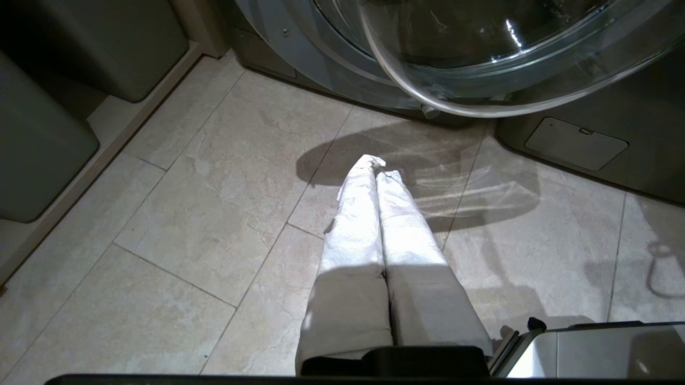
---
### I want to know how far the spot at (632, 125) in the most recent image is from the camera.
63.8 centimeters

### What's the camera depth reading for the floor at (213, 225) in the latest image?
79.4 centimeters

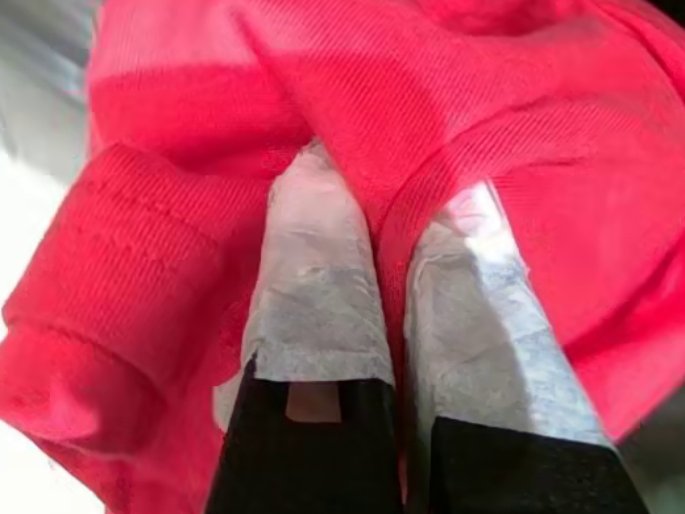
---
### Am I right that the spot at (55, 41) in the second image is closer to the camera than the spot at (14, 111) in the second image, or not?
yep

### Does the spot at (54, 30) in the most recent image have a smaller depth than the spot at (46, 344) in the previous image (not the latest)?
yep

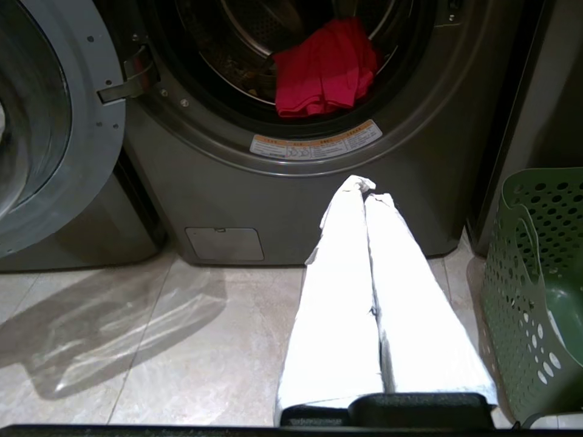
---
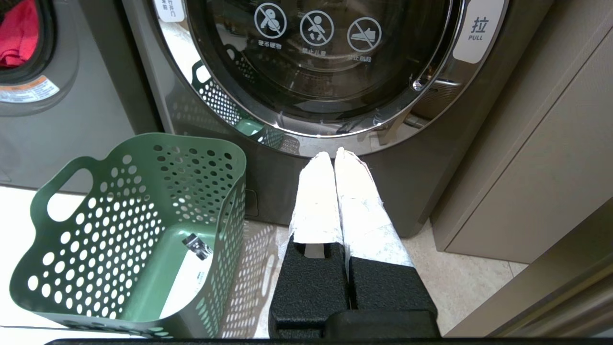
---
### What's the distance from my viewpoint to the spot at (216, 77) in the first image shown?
100.0 centimeters

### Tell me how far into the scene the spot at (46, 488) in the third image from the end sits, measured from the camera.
71.0 centimeters

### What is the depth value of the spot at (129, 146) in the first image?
89.8 centimeters

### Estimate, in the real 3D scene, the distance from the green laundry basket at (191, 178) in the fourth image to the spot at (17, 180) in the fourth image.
57.5 centimeters

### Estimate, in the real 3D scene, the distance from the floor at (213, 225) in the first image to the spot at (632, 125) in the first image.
86.7 centimeters

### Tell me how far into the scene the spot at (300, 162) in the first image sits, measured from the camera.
85.9 centimeters

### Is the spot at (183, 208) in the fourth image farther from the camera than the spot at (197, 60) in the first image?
nope

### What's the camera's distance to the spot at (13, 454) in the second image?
70.8 centimeters

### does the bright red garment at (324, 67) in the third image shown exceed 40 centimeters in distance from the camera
yep

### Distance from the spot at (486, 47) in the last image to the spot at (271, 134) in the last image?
39.7 centimeters

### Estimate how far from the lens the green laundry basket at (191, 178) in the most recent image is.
74.4 centimeters

